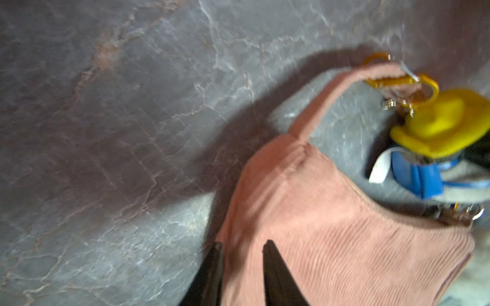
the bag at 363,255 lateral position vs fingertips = right: 97 mm
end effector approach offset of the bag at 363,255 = 26 mm
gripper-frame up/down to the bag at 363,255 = down: 44 mm
